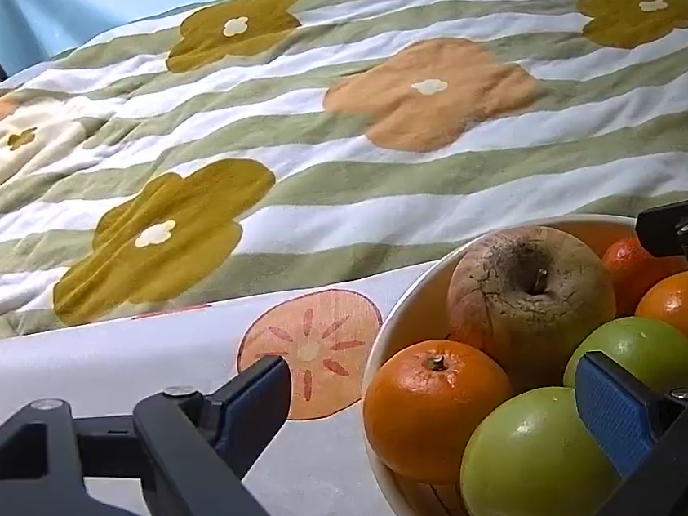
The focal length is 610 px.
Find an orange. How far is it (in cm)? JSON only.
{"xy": [422, 407], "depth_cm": 20.7}
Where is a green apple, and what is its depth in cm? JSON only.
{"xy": [534, 469], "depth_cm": 16.4}
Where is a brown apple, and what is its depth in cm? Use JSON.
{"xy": [525, 296], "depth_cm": 24.5}
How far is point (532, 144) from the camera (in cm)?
72.5
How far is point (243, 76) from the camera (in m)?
0.932
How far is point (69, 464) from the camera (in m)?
0.072
